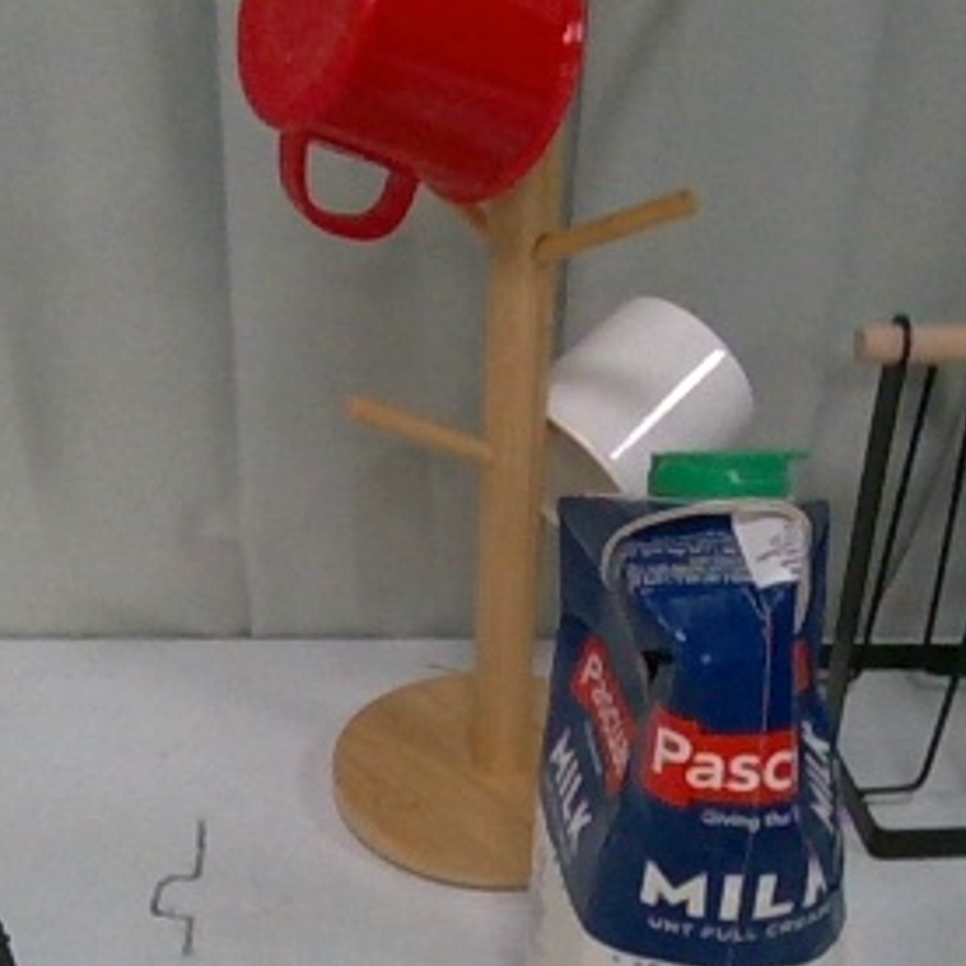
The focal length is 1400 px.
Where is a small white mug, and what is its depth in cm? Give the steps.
Location: (649, 386)
Edges: (546, 445), (725, 348)
Size in the image = sqrt((725 - 546)^2 + (445 - 348)^2) = 204 px
Physical size ≈ 7.1 cm
Distance from the camera = focal length * physical size / size in the image = 1400 * 7.1 / 204 = 48.7 cm
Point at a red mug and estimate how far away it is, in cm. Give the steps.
Location: (407, 29)
Edges: (240, 16), (557, 126)
Size in the image = sqrt((557 - 240)^2 + (126 - 16)^2) = 336 px
Physical size ≈ 9.0 cm
Distance from the camera = focal length * physical size / size in the image = 1400 * 9.0 / 336 = 37.5 cm
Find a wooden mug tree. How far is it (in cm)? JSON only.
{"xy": [439, 761], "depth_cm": 53.0}
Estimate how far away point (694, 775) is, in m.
0.27
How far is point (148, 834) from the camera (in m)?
0.52
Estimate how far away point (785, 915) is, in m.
0.29
